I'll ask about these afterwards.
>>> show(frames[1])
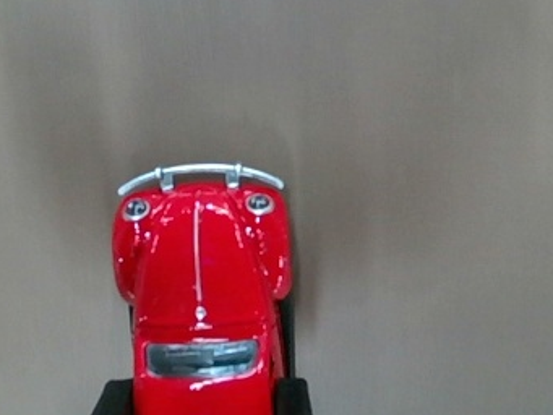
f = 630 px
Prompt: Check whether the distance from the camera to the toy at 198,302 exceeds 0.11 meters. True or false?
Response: true

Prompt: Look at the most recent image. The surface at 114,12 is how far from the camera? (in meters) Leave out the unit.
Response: 0.156

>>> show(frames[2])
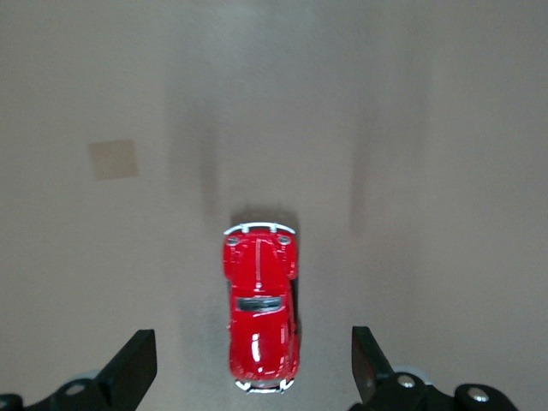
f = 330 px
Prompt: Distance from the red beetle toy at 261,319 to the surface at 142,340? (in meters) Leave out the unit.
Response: 0.075

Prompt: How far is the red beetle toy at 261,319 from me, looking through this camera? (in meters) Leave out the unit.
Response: 0.196

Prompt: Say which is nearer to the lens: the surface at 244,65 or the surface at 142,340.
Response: surface at 142,340

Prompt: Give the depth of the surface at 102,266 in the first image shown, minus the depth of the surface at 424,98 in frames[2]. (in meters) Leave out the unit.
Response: -0.026

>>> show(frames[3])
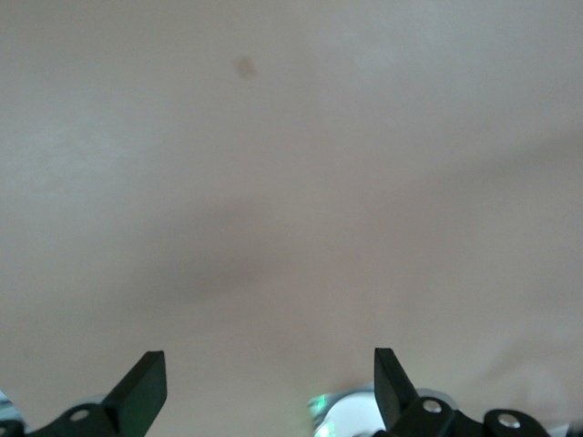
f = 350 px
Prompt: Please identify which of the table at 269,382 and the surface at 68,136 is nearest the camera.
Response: surface at 68,136

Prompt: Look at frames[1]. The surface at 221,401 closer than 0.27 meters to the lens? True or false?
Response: true

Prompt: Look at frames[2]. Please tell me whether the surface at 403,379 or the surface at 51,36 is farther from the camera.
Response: surface at 51,36

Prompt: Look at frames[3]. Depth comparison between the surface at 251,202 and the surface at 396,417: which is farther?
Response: surface at 251,202

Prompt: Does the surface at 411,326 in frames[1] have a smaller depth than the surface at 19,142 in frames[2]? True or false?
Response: true

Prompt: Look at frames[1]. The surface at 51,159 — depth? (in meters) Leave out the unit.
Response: 0.163

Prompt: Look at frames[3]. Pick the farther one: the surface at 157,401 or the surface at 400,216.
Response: surface at 400,216

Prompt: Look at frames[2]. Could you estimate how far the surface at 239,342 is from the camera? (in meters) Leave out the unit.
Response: 0.200

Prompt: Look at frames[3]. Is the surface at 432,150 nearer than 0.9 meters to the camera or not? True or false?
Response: true

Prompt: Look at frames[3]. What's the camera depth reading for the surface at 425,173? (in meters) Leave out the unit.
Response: 0.585

